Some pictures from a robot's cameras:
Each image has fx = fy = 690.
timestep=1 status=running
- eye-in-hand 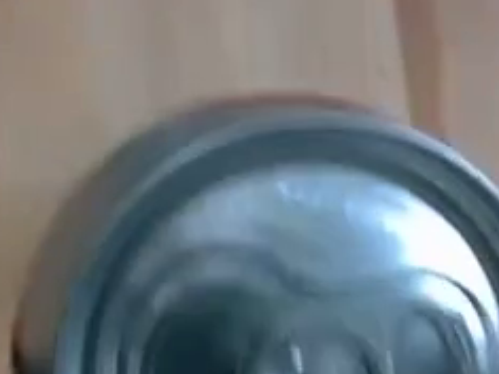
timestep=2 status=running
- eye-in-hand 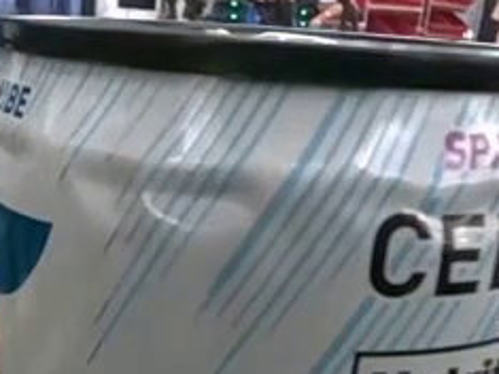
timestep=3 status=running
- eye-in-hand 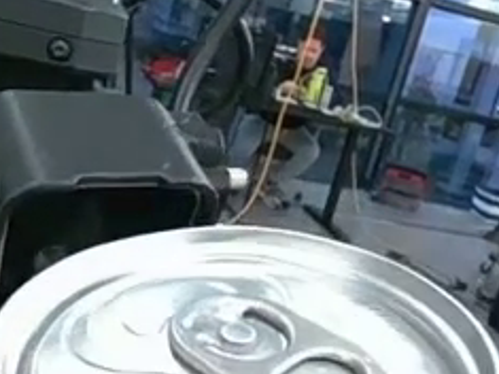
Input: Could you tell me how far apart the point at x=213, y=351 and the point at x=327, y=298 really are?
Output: about 2.0 cm
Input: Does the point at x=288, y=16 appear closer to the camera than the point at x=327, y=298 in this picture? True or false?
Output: false
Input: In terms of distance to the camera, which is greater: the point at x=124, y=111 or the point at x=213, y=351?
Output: the point at x=124, y=111
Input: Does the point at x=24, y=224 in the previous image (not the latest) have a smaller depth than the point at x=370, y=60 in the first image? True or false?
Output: true
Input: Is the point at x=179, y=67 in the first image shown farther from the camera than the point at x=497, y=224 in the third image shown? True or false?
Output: false
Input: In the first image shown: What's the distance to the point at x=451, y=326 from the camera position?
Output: about 7.2 cm
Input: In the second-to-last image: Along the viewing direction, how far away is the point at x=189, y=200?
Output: about 4.3 cm
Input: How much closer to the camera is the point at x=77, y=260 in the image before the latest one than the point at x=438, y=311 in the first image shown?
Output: 2.7 cm
